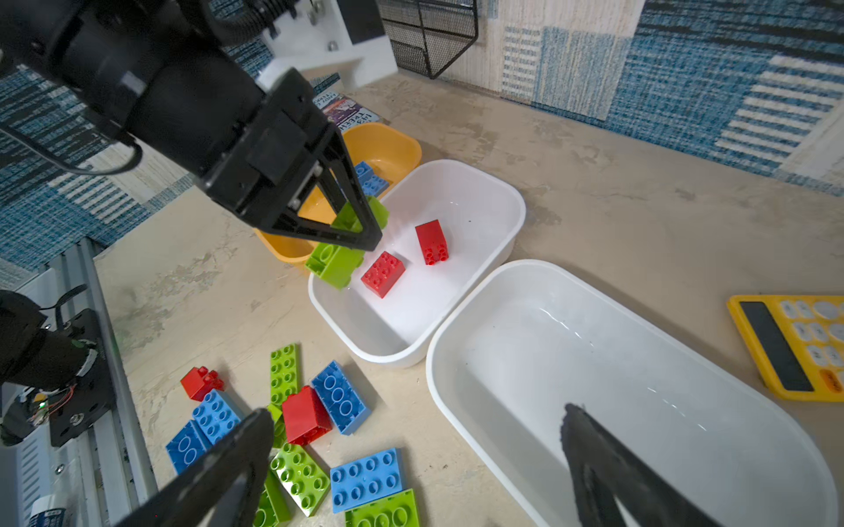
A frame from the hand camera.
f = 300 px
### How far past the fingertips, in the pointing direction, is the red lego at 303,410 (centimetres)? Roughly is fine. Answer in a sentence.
Measured along the approach axis, the fingertips are short of the red lego at 303,410 by 14 cm.

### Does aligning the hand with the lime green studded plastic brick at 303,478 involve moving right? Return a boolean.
false

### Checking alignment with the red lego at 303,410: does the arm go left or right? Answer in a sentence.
To bring the tool in line with the red lego at 303,410, nudge it left.

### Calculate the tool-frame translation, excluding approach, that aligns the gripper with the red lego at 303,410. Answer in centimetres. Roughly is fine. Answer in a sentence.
Move the gripper 11 cm to the left and 17 cm down.

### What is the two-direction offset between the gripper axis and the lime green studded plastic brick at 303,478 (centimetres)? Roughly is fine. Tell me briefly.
Shift 11 cm to the left and 22 cm down.

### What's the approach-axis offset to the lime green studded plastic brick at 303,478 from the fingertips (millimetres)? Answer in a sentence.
The lime green studded plastic brick at 303,478 lies ahead of the gripper tips, along the gripper axis, by 104 mm.

